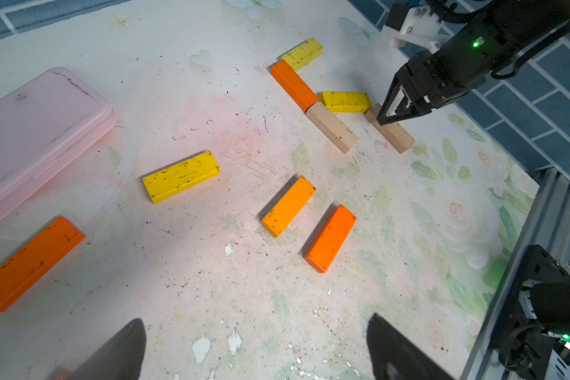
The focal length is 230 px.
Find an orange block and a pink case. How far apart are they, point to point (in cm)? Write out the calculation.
Orange block: pixel (27, 263), depth ≈ 21.6 cm
Pink case: pixel (21, 141), depth ≈ 23.5 cm
Gap across the image ≈ 11.6 cm
Depth gap = 23.5 − 21.6 = 1.9 cm
Straight-line distance = √(gap across the image² + depth gap²) = √(11.6² + 1.9²) = 11.8 cm
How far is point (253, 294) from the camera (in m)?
0.261
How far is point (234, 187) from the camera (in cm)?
29.8
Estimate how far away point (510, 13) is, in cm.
21.5
